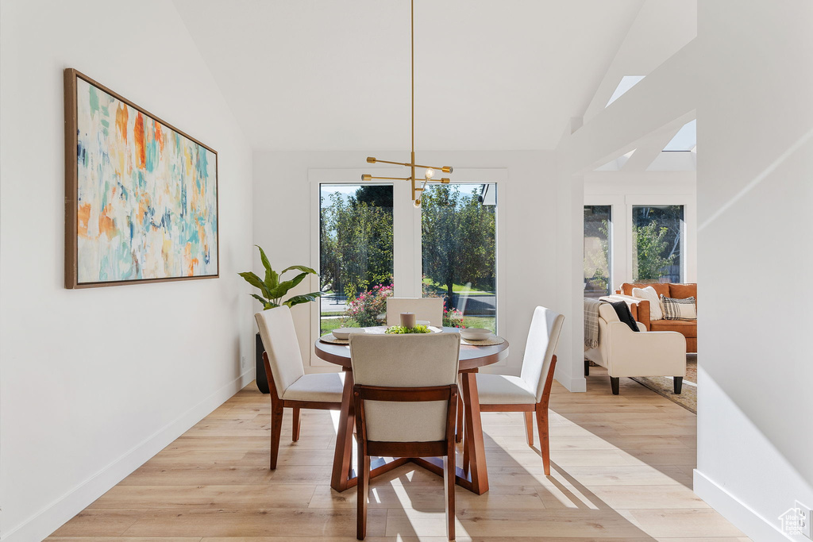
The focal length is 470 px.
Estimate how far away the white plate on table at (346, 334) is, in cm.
294.3
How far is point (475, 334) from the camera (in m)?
2.900
